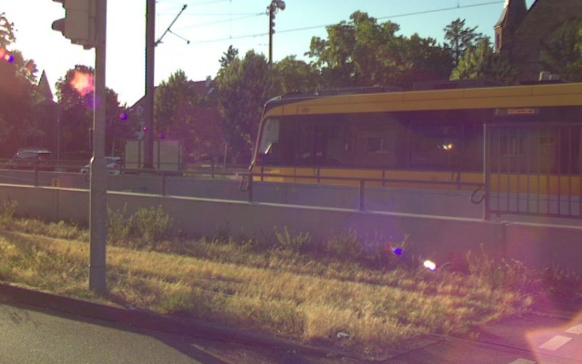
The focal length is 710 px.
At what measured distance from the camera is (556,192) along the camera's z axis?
1750 centimetres

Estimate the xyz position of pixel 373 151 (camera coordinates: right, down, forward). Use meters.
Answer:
(2.26, -0.86, 20.43)

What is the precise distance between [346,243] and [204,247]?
2164mm

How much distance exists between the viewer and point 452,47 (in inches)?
2967

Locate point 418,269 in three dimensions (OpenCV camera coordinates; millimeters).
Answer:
(1515, 1023, 8942)

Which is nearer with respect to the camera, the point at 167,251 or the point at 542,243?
the point at 542,243

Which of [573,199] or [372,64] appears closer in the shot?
[573,199]

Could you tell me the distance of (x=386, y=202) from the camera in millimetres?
18564

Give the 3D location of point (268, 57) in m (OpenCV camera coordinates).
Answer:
(-1.65, -8.42, 49.03)

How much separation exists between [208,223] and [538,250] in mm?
5103

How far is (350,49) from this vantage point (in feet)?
259

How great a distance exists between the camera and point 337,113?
21.0 metres

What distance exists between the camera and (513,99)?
18055mm

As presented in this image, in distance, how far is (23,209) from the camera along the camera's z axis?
14.6 metres

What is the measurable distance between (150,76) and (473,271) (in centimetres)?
1715

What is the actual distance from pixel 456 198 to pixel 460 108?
2613mm

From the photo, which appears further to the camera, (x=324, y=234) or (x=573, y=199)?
(x=573, y=199)

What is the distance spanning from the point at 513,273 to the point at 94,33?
508cm

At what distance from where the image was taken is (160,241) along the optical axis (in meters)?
11.3

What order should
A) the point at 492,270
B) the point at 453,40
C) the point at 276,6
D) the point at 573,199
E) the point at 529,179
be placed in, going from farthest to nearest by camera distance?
the point at 453,40, the point at 276,6, the point at 529,179, the point at 573,199, the point at 492,270

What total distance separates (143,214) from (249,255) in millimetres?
3331

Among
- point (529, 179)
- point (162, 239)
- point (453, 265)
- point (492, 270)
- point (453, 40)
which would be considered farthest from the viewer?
point (453, 40)

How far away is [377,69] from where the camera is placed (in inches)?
3158
